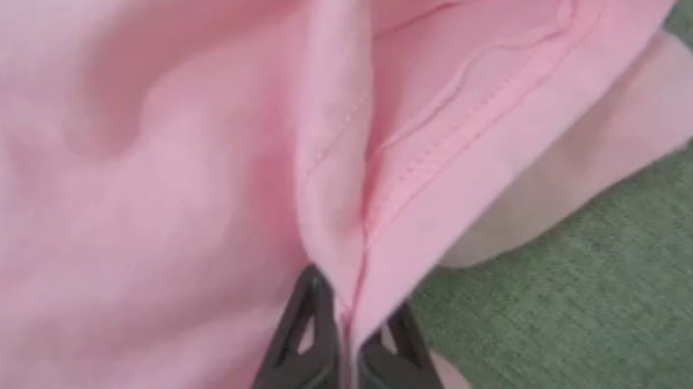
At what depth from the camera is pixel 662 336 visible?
12.7 cm

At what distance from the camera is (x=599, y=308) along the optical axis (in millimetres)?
128

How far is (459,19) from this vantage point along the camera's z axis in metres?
0.119

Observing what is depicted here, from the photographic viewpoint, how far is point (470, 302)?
0.128 meters

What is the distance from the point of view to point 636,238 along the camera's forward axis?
0.131 m

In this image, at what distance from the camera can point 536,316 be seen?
5.02 inches

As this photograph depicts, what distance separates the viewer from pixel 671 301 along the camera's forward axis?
0.129m

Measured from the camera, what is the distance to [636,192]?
0.133m
